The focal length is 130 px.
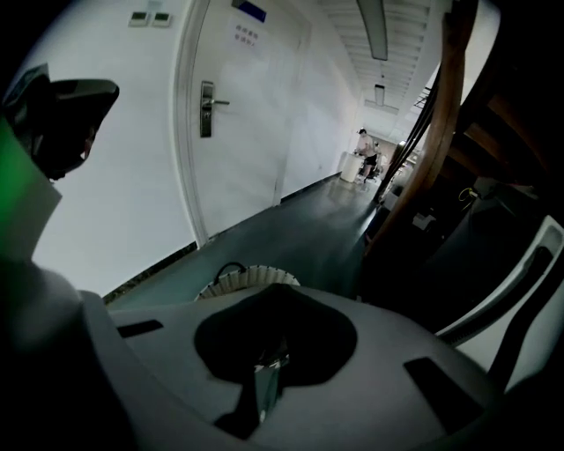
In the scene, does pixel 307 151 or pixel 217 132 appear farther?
pixel 307 151

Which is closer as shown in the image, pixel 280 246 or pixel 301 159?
pixel 280 246

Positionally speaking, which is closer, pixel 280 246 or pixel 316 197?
pixel 280 246

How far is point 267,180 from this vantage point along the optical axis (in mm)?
1315

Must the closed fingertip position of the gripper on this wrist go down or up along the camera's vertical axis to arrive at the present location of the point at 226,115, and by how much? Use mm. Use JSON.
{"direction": "up", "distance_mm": 737}

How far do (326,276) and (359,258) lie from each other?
1.448ft

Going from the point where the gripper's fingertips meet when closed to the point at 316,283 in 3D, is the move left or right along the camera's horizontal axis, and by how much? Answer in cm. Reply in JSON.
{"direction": "right", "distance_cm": 25.8}

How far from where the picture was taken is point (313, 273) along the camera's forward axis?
96.4 centimetres

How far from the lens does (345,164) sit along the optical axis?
124.82 inches

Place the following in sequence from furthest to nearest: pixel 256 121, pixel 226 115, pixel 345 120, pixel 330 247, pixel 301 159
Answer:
1. pixel 345 120
2. pixel 301 159
3. pixel 330 247
4. pixel 256 121
5. pixel 226 115

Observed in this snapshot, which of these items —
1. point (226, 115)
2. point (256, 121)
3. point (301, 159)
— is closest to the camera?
point (226, 115)

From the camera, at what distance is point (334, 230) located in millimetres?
1447

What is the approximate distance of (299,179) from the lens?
6.039 feet

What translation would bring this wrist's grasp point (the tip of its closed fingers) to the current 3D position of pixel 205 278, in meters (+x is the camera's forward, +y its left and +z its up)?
(0.688, 0.519, -0.326)

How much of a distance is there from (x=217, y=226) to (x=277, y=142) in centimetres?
95.6

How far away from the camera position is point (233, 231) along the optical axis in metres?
1.213

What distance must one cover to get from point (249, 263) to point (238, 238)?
0.982ft

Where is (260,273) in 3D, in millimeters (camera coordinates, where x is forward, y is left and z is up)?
(541, 94, -214)

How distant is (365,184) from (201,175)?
385.4 cm

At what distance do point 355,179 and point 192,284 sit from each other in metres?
3.992

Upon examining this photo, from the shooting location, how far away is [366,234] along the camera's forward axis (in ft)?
4.529

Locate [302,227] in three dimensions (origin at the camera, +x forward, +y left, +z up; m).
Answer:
(1.403, -0.218, -0.043)

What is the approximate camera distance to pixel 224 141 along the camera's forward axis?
75.7 centimetres

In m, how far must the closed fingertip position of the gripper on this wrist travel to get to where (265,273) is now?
0.468

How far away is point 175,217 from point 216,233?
1.317 feet

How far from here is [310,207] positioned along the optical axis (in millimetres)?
1787

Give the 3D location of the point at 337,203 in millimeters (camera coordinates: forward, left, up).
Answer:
(2032, -899, 335)
